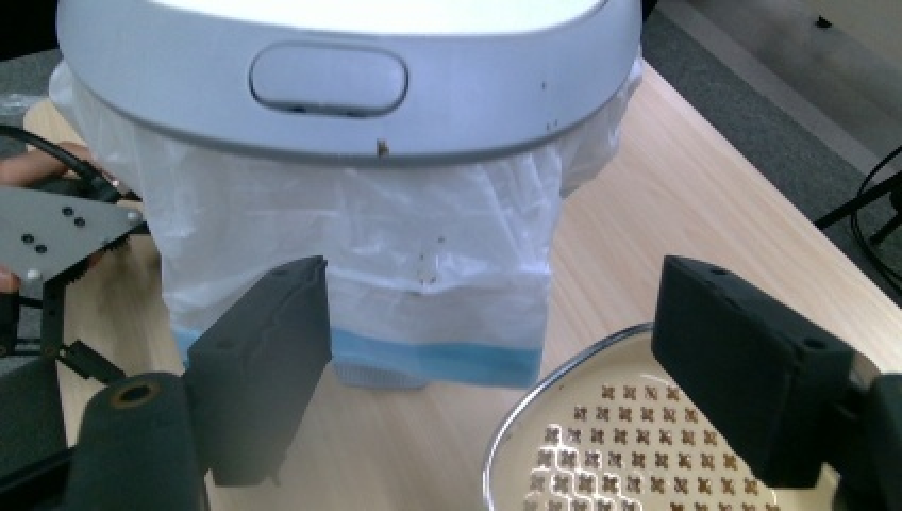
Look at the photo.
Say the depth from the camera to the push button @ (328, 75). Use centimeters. About 12.2 centimeters.
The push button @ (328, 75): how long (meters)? About 0.041 meters.
